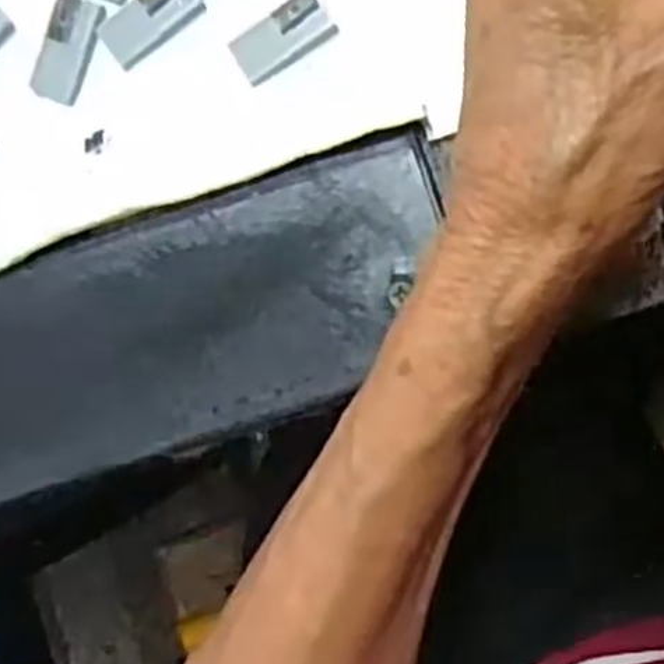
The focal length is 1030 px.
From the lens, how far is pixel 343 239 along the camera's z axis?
255 mm

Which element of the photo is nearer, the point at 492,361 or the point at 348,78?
the point at 492,361

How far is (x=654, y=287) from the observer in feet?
0.829

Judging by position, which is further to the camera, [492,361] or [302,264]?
[302,264]

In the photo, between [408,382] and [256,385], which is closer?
[408,382]

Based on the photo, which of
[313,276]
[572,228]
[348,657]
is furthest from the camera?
[313,276]

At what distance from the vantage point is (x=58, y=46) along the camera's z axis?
0.906ft

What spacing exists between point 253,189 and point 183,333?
0.041m

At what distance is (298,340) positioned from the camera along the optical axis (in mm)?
259

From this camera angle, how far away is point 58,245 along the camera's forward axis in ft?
0.875

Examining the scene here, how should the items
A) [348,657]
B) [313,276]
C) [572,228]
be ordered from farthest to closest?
[313,276]
[348,657]
[572,228]

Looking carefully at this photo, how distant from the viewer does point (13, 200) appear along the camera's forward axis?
276 millimetres

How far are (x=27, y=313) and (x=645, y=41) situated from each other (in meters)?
0.168

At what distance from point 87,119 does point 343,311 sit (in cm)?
8.8

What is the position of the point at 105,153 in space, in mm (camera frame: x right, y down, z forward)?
(-60, -48, 275)

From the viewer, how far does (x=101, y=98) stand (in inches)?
10.91

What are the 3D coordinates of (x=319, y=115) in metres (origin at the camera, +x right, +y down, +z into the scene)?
(-0.003, -0.055, 0.260)

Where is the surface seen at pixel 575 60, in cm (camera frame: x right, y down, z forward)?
(4.4, -4.9, 18.4)

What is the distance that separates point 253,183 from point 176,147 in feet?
0.082

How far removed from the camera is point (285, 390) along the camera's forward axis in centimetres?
25.9

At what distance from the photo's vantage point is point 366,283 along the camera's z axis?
25.6cm

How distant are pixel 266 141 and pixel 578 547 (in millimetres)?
213

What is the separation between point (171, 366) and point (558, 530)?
0.627 feet
